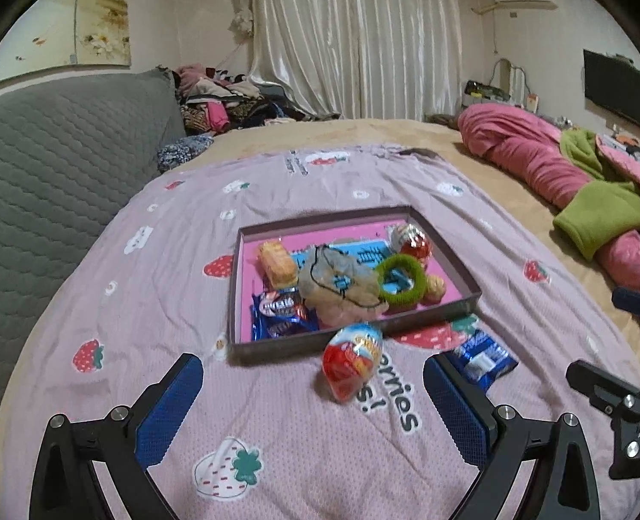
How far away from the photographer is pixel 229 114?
5.030 feet

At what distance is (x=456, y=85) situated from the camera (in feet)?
7.528

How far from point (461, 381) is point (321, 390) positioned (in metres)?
0.185

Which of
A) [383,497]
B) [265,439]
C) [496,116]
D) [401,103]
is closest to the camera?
[383,497]

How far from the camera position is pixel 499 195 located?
0.576 m

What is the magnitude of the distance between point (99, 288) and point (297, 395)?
1.327ft

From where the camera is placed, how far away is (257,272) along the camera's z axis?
1.246 feet

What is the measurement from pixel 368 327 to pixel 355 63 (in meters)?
2.714

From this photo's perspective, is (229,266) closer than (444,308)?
No

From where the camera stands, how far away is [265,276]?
0.374 meters

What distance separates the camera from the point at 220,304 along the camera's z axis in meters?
0.334

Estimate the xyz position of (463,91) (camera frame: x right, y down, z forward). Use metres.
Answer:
(1.704, -2.043, 2.340)

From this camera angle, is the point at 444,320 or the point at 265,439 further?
the point at 444,320

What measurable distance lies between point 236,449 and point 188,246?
363 millimetres

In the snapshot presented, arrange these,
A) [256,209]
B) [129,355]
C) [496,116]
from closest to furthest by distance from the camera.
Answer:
[129,355]
[256,209]
[496,116]

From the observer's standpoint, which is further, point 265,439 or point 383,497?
point 265,439

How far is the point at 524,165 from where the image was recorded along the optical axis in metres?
0.619

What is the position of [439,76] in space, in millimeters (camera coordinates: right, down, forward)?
(1337, -2097, 2226)

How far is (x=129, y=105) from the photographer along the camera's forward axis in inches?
30.78

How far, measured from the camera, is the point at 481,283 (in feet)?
1.074

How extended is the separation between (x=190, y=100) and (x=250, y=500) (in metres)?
1.974

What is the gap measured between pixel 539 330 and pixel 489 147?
2.505ft

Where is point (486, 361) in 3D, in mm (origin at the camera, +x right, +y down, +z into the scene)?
(166, 96, 209)
